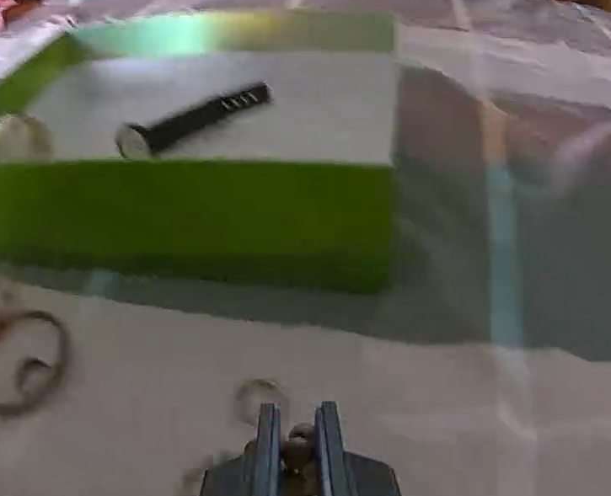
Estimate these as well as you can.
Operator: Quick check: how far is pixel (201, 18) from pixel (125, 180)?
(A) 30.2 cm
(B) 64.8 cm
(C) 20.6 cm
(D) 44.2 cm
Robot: (C)
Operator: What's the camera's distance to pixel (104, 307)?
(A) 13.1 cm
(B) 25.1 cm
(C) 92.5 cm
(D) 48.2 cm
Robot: (B)
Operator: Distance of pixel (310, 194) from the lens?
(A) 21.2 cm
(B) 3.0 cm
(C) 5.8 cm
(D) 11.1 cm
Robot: (A)
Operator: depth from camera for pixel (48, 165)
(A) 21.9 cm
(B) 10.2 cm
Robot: (A)
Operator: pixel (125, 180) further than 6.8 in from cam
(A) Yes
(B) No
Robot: (A)
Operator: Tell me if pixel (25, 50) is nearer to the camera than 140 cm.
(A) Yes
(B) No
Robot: (A)
